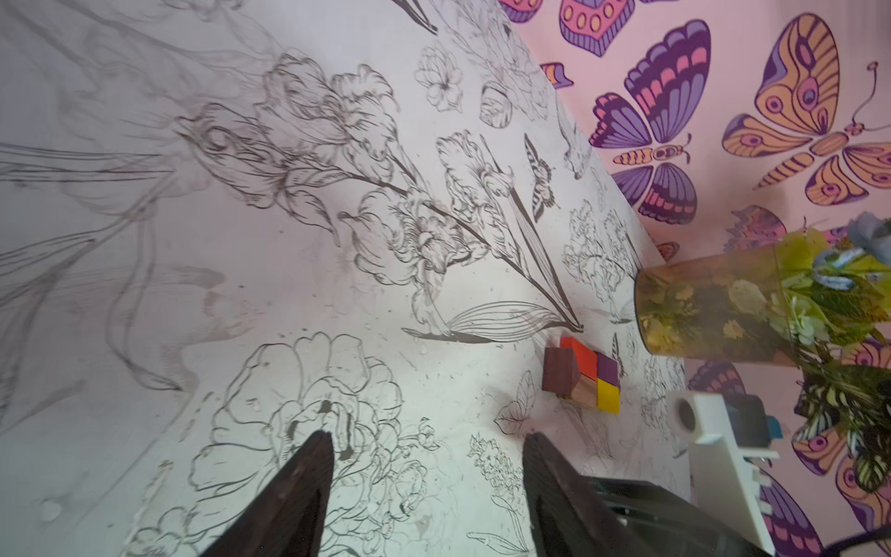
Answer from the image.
Question: Going 4.7 inches along the direction the fingers point: short of the yellow rectangular block @ (x=608, y=391) still?
A: No B: Yes
Answer: B: Yes

Question: Sideways move to line up with the yellow rectangular block @ (x=608, y=391), please.
A: 8.5 inches right B: 8.5 inches left
Answer: A: 8.5 inches right

